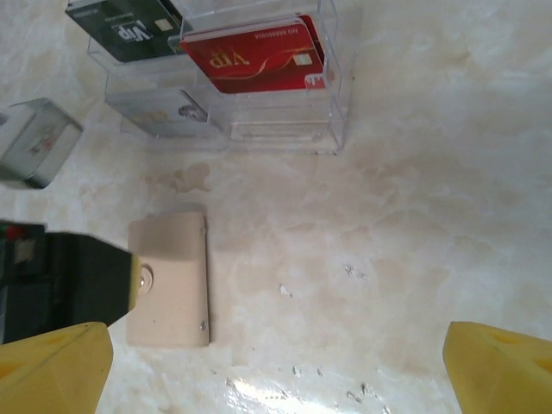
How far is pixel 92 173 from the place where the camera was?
360 mm

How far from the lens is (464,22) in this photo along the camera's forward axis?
0.22m

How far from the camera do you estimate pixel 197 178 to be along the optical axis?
29.5cm

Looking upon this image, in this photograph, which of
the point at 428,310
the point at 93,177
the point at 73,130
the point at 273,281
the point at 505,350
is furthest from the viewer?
the point at 93,177

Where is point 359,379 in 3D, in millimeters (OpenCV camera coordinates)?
(52, 106, 210)

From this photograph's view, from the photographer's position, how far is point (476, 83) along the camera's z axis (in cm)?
20.9

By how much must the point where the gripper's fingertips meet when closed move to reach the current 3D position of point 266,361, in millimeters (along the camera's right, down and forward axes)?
(-7, 71, 145)

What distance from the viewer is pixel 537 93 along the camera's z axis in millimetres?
194

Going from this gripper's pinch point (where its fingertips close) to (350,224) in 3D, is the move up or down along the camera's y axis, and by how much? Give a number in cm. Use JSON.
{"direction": "up", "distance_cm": 2.6}

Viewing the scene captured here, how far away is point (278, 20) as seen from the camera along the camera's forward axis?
0.612 ft

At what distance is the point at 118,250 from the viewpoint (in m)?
0.19

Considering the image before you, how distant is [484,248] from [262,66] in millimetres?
176

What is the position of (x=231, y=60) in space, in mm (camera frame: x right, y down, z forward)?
(-29, -99, 223)

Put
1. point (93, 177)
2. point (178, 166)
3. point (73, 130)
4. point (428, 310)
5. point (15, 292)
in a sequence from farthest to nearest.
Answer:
point (93, 177) > point (178, 166) > point (428, 310) > point (73, 130) > point (15, 292)

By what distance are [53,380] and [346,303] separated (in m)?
0.18

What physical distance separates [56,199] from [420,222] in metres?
0.38

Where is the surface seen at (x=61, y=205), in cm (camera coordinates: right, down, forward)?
(-23.9, -0.6, 37.5)

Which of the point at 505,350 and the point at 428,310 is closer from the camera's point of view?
the point at 505,350

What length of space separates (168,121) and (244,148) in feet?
0.23

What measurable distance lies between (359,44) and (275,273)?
18.0 centimetres

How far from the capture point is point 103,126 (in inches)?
14.39

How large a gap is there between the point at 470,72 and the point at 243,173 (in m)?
0.17

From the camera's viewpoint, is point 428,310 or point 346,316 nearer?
point 428,310

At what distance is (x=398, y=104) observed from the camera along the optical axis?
22.9 cm

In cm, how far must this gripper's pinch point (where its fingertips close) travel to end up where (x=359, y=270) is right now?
13.9

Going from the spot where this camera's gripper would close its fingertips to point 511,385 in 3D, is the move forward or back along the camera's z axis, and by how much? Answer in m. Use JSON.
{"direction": "back", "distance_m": 0.025}

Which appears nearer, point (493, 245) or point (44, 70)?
point (493, 245)
